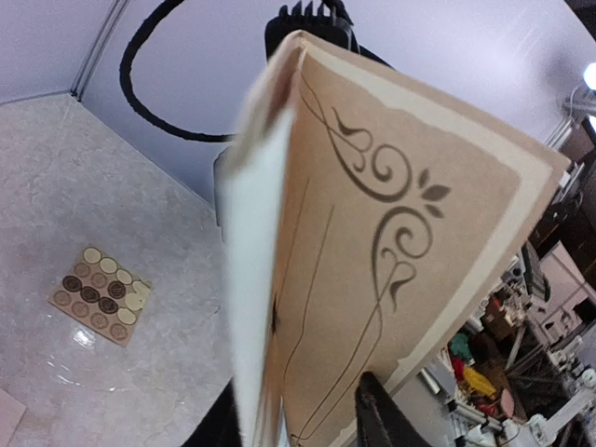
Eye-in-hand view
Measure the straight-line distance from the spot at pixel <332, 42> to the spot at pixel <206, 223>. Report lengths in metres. Around 0.572 metres, point to point.
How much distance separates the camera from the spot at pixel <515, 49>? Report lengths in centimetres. 54.8 centimetres from the camera.
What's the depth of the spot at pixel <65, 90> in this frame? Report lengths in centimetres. 65.6 centimetres from the camera.
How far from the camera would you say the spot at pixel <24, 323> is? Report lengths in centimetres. About 26.6 centimetres from the camera.
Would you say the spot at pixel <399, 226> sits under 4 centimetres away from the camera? No.
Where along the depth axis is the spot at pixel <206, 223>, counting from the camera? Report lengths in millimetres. Maybe 648 millimetres.
